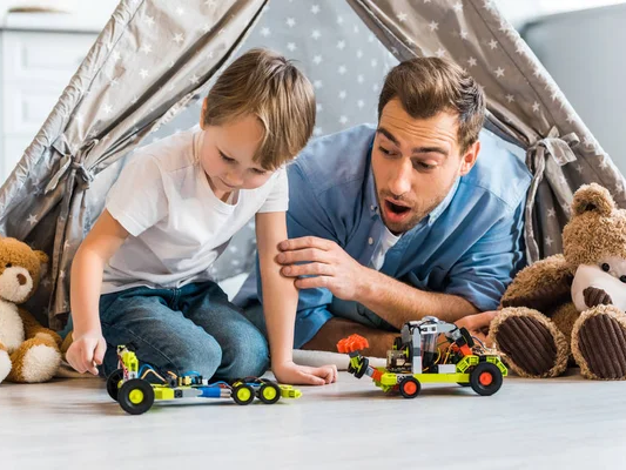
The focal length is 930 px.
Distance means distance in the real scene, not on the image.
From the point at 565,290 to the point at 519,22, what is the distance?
1.72 meters

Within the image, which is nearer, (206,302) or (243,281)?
(206,302)

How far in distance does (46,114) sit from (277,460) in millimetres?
2725

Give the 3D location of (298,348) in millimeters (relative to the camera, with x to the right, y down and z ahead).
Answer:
(-34, 272, 2233)

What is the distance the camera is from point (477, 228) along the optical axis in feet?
7.19

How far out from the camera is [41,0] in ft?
11.7

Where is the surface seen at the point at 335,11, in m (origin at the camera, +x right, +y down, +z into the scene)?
(0.06, -0.63, 2.64)

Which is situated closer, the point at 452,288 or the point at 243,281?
the point at 452,288

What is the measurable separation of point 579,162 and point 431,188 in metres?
0.50

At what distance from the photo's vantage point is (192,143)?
1.83 meters

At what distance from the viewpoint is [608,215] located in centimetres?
195

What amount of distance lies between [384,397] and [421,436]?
35 centimetres

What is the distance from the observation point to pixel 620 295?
6.28 feet

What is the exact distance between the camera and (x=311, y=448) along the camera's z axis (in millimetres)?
1257

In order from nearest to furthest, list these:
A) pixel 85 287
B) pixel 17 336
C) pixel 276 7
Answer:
pixel 85 287
pixel 17 336
pixel 276 7

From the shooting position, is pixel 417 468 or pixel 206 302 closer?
pixel 417 468

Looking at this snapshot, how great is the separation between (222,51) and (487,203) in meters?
0.72

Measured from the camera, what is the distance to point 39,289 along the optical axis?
2.09 meters

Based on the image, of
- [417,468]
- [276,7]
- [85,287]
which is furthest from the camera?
[276,7]

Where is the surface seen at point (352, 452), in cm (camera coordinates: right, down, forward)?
(5, 29, 123)

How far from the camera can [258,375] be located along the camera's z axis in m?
1.97

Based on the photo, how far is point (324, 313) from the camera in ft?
7.43

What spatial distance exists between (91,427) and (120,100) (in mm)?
898
